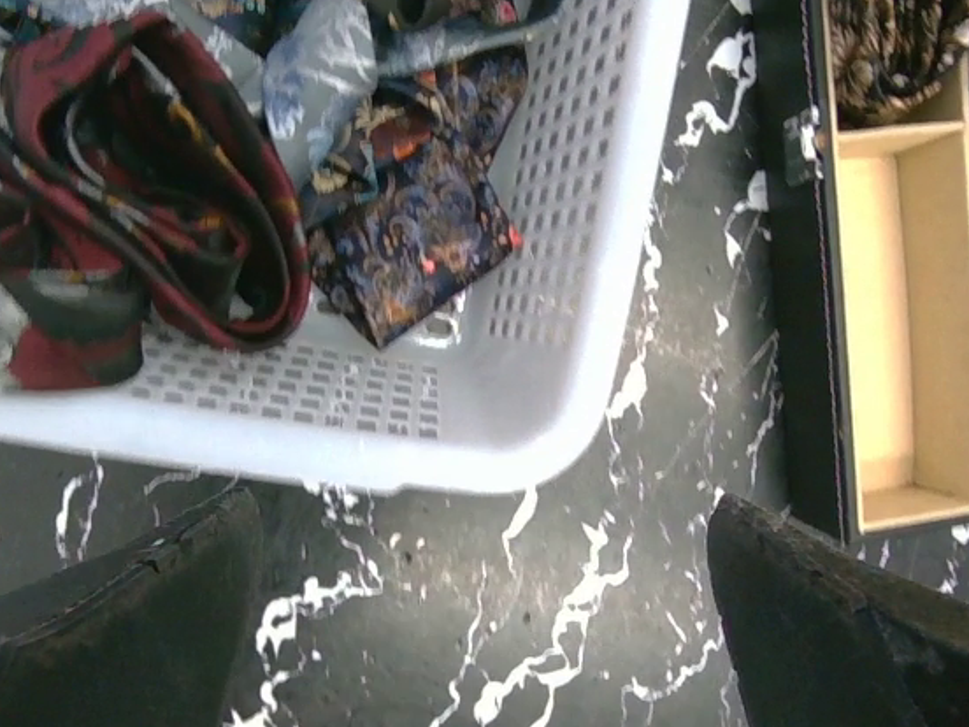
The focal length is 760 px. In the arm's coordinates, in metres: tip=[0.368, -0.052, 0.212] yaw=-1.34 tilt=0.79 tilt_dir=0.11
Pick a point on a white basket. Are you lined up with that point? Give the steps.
White basket: pixel (459, 413)
Where the gripper would land if lowered vertically: (449, 445)
Error right in the picture ≈ 0.006 m
Error up in the picture ≈ 0.007 m
Picture right, in the arm's axes = (cos(yaw), sin(yaw)) = (cos(-1.34), sin(-1.34)) = (0.229, -0.973)
Picture up, in the arm's axes = (-sin(yaw), cos(yaw)) = (0.973, 0.229)
Move = error right × picture right + error up × picture up = 0.006 × (0.229, -0.973) + 0.007 × (0.973, 0.229) = (0.008, -0.004) m
Goal = tip + move = (0.368, -0.052) + (0.008, -0.004) = (0.376, -0.056) m
Distance to move = √(0.008² + (-0.004)²) = 0.009 m
Lined up (within 0.02 m)? 0.009 < 0.02, so yes
